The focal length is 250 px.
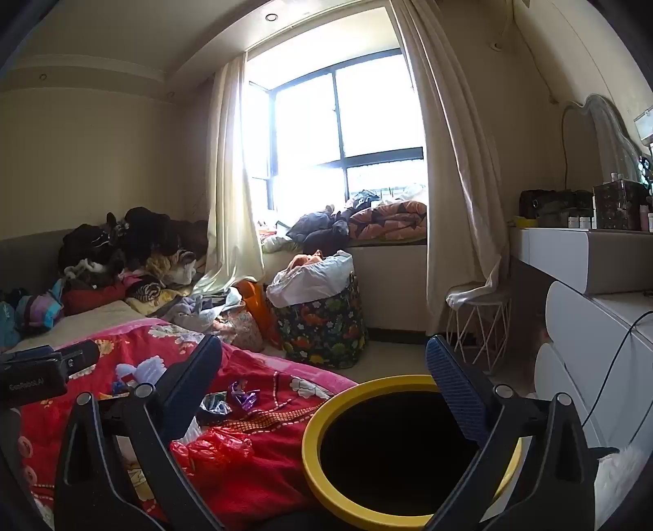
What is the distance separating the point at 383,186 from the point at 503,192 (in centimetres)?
96.8

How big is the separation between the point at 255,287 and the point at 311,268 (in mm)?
749

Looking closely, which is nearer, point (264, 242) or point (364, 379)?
point (364, 379)

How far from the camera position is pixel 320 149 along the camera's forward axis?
84.78 inches

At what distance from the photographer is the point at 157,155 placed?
2.337m

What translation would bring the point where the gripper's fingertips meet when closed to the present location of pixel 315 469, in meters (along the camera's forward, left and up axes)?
(0.076, 0.011, -0.178)

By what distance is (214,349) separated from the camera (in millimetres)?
101

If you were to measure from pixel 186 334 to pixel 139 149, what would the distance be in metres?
2.798

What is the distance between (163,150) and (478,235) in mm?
3370

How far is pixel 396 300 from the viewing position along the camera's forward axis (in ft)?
5.166

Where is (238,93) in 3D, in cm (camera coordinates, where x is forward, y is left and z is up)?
(192.0, 84.7, 172.8)

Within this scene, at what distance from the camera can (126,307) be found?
118.4 centimetres

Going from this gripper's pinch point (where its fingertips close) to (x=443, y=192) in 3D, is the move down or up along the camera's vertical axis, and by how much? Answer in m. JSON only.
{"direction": "up", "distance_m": 0.462}

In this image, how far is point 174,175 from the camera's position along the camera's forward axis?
8.491 feet

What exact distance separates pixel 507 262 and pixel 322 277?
1.045m

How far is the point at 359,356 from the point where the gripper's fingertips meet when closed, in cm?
148.3

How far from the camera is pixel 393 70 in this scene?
161.9 centimetres

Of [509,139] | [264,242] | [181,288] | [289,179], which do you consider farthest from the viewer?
[289,179]

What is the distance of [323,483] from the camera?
0.603 ft

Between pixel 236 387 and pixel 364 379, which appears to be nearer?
pixel 236 387

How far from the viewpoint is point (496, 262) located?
3.491 feet

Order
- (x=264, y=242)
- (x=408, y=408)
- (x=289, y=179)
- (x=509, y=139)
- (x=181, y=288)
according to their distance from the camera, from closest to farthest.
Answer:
(x=408, y=408)
(x=509, y=139)
(x=181, y=288)
(x=264, y=242)
(x=289, y=179)

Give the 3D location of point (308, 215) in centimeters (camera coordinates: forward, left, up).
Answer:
(190.3, 12.4, 41.0)

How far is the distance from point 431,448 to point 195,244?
213.4cm

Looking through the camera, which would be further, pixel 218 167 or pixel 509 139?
pixel 218 167

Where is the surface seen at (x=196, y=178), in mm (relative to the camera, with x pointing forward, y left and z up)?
(2498, 1482, 1051)

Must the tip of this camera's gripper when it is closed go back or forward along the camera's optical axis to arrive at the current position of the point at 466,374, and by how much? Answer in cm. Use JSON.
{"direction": "back", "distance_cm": 5.2}
